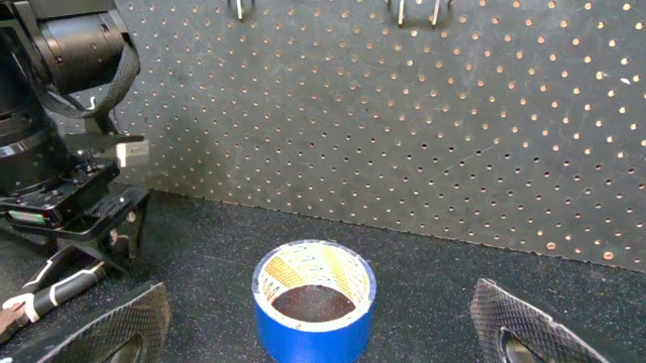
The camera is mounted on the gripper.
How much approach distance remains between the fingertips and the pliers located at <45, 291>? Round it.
Still 12 cm.
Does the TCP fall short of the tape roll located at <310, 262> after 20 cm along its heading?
no
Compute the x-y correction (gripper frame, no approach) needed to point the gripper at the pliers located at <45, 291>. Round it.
Aligning the claw with the pliers located at <45, 291> in the end effector's frame takes 24 cm to the left and 14 cm down.
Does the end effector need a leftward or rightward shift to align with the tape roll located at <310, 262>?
Left!
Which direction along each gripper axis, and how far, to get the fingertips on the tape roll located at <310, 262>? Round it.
It's 1 cm to the left, 11 cm down and 14 cm forward in the gripper's frame.
